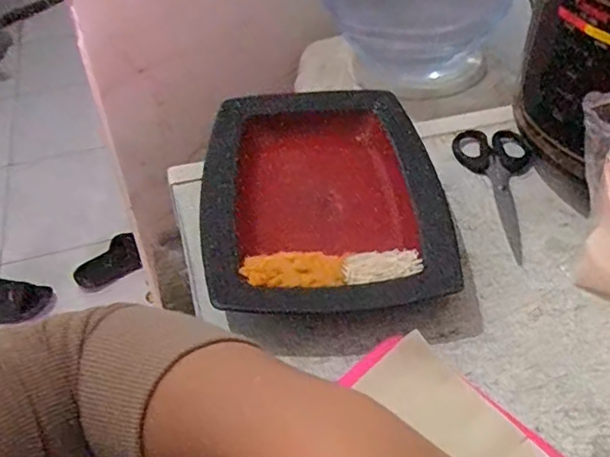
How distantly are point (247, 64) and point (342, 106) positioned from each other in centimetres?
44.3

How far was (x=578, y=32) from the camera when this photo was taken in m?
0.366

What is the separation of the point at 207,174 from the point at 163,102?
51.4cm

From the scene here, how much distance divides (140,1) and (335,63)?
0.933 ft

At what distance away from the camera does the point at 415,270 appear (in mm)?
372

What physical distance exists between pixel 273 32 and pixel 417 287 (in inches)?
24.45

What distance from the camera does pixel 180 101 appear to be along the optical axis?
3.028 feet

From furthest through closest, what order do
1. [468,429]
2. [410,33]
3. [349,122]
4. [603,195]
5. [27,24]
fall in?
1. [27,24]
2. [410,33]
3. [349,122]
4. [603,195]
5. [468,429]

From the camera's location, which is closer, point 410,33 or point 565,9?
point 565,9

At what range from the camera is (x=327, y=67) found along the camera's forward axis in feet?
2.668

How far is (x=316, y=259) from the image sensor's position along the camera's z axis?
1.276 ft

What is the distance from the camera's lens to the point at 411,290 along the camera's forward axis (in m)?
0.366

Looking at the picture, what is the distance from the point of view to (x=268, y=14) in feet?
2.823

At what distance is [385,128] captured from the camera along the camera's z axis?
0.500 m

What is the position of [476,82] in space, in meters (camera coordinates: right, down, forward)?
(0.222, -0.189, 0.758)

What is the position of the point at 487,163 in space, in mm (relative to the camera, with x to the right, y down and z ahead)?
(151, -54, 486)

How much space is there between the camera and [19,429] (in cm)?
29.2

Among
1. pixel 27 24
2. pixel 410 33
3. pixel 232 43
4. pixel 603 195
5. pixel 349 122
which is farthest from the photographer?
pixel 27 24

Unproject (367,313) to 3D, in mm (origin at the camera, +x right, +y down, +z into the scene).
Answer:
(39, 53, 361)

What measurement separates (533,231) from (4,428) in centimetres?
35.7

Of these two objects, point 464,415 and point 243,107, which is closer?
point 464,415

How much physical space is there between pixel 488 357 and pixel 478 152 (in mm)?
206

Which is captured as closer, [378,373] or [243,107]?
[378,373]
